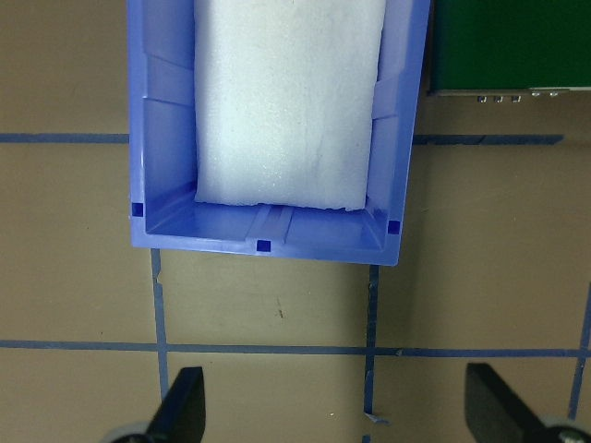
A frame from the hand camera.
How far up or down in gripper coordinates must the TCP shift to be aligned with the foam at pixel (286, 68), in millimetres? 169 millimetres up
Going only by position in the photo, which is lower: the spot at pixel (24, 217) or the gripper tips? the gripper tips
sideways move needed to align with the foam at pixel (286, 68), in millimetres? 24 millimetres left
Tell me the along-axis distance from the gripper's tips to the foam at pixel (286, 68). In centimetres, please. 24.3 centimetres
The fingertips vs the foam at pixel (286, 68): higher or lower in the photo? lower
